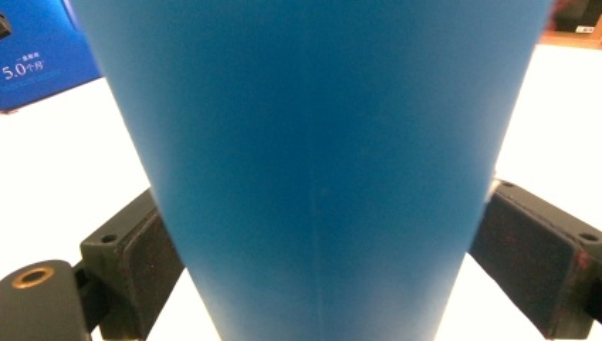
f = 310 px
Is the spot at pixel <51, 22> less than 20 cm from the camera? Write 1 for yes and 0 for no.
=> 0
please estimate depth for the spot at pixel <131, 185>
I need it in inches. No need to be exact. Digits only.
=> 7
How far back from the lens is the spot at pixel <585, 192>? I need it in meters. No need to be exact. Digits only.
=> 0.16
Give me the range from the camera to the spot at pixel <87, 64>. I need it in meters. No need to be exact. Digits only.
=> 0.33
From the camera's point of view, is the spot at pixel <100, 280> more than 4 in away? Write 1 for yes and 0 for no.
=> 0
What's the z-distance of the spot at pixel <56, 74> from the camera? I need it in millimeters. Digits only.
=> 308
